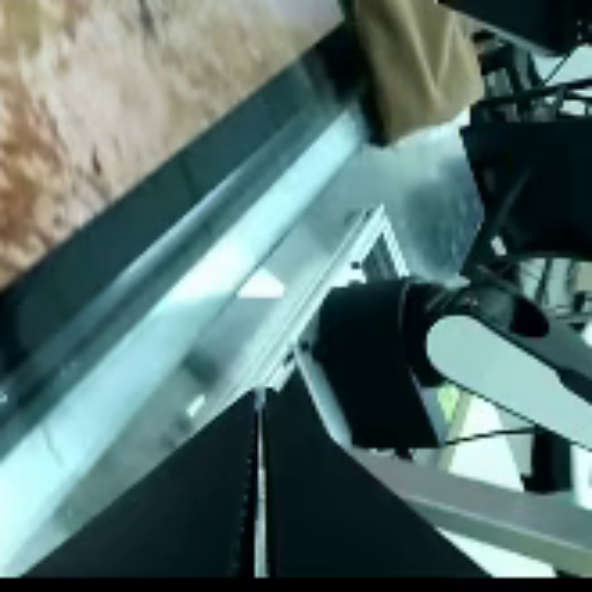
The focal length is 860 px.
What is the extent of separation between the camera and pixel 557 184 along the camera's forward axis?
1793mm

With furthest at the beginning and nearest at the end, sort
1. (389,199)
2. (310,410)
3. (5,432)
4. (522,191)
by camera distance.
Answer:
(522,191) → (389,199) → (310,410) → (5,432)

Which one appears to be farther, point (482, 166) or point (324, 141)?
point (482, 166)

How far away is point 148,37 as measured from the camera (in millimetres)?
605

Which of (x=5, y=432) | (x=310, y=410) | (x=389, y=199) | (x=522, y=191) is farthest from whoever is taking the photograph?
(x=522, y=191)

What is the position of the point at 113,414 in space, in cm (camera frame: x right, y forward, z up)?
(-10.7, 50.0, -6.9)

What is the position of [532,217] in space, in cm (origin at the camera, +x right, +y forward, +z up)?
(50.4, 186.3, 16.9)

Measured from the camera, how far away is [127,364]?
520 mm

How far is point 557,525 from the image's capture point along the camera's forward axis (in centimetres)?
39.8

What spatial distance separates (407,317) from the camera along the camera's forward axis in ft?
2.158

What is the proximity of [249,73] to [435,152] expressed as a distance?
40.8 cm

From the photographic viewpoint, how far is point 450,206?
3.552 feet

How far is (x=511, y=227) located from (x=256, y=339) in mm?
1385

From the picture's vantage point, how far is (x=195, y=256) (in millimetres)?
604

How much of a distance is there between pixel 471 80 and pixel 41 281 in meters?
0.660

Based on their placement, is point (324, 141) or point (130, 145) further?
point (324, 141)

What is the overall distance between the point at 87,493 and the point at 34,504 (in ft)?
0.127

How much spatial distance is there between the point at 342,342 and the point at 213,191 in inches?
6.01

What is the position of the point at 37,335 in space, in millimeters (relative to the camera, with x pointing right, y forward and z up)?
(-145, 477, -22)

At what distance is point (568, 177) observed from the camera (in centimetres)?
177.7

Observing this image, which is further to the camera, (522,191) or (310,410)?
(522,191)

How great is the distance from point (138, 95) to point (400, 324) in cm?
25.3

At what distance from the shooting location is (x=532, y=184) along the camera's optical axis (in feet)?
5.975
